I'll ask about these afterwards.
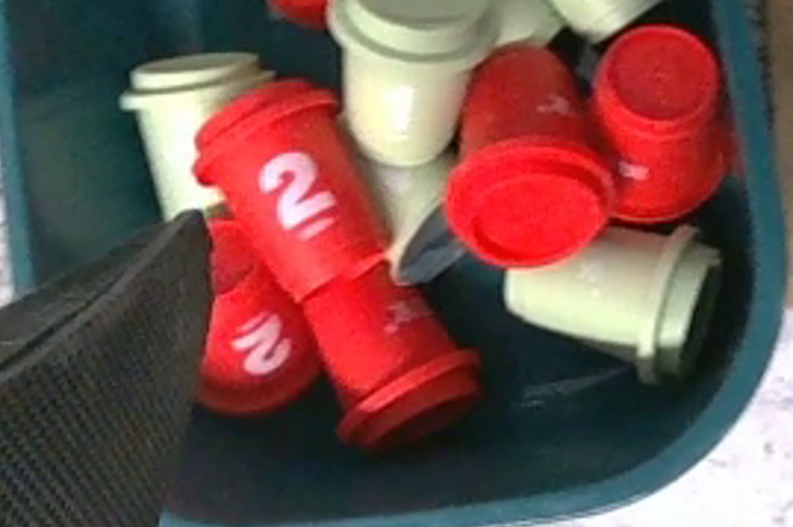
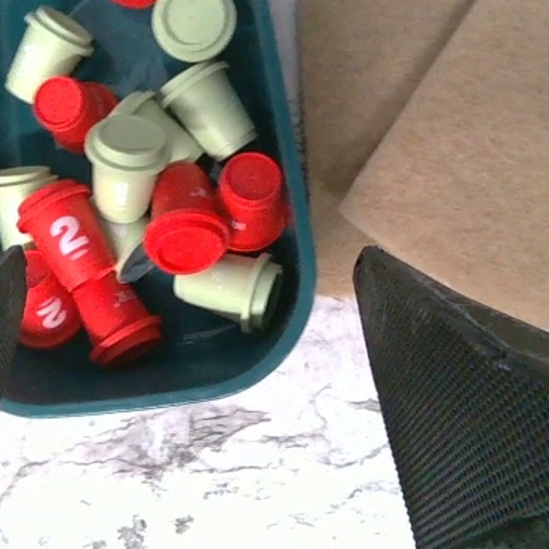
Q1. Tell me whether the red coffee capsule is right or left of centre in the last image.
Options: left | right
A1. left

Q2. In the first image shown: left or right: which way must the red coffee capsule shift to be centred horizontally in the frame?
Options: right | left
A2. left

